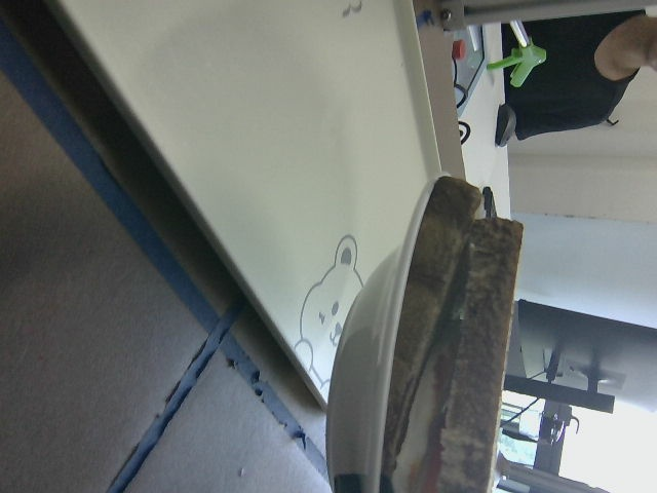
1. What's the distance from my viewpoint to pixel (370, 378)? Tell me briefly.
Around 13.0 cm.
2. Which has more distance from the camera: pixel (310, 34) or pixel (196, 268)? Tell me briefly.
I'd go with pixel (310, 34).
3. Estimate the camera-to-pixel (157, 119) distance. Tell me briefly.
Close to 18.9 cm.
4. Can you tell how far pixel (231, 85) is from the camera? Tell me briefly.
22.5 cm or so.
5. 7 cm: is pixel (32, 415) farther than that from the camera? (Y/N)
Y.
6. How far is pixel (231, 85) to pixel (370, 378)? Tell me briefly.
15.7 cm
